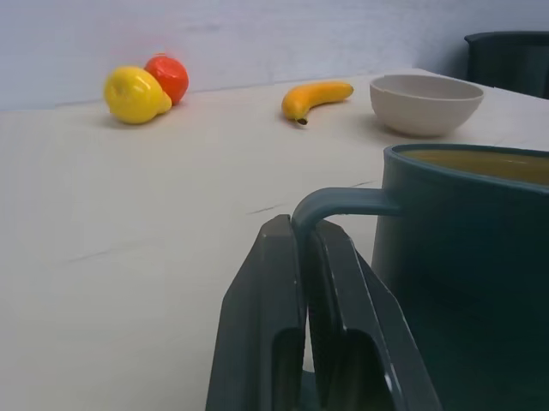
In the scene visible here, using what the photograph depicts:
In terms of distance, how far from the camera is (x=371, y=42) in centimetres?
71.8

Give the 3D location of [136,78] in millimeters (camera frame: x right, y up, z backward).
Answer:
(-172, 161, -420)

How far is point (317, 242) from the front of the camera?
7.9 cm

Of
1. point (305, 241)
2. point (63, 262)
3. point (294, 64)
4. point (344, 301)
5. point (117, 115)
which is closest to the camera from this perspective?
point (344, 301)

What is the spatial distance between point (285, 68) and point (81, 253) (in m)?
0.552

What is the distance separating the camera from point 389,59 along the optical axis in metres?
0.754

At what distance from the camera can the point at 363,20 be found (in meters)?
0.689

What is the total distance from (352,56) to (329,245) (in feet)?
2.403

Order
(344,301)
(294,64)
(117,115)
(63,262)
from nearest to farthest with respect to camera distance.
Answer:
(344,301) < (63,262) < (117,115) < (294,64)

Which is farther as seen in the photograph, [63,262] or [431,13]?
[431,13]

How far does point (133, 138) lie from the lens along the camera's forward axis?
425 mm

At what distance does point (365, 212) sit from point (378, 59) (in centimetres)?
75.6

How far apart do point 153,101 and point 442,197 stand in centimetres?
43.0

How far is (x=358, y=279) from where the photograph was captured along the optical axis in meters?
0.067

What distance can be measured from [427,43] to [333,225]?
0.856 meters

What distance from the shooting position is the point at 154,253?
0.232m

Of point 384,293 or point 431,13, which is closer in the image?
point 384,293

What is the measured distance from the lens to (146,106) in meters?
0.433

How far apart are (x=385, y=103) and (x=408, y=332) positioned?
383 mm

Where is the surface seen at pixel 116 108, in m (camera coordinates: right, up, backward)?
(-0.203, 0.127, -0.432)

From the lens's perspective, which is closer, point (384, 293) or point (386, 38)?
point (384, 293)

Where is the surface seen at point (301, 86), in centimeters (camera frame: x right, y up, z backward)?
(4.0, 17.8, -49.8)

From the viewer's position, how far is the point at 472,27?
0.794 m
